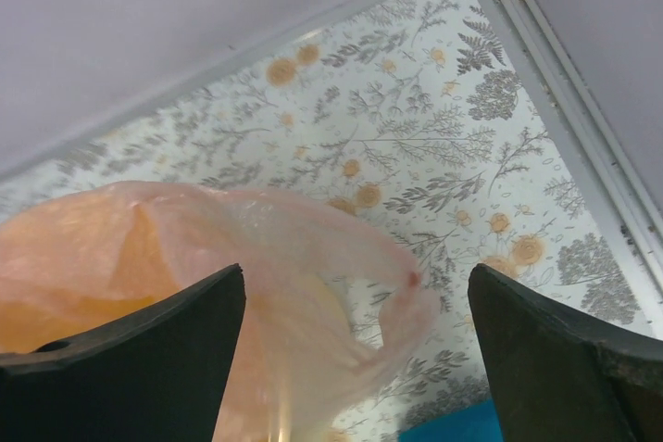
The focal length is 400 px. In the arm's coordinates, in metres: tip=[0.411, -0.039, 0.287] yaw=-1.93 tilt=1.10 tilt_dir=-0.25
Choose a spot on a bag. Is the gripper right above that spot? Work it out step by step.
Bag: pixel (118, 243)
Spot straight below the gripper: (417, 297)
Gap right in the picture ≈ -0.143 m
Gap up in the picture ≈ 0.023 m
Picture right, in the arm's axes = (cos(yaw), sin(yaw)) = (cos(-1.93), sin(-1.93)) = (-0.352, -0.936)
Picture up, in the arm's axes = (-sin(yaw), cos(yaw)) = (0.936, -0.352)
Move = gap right × picture right + gap up × picture up = -0.143 × (-0.352, -0.936) + 0.023 × (0.936, -0.352) = (0.072, 0.126) m
Goal = tip + move = (0.411, -0.039) + (0.072, 0.126) = (0.483, 0.087) m
Length of the move = √(0.072² + 0.126²) = 0.145 m
Lined up (within 0.02 m)? 0.145 ≥ 0.02, so no
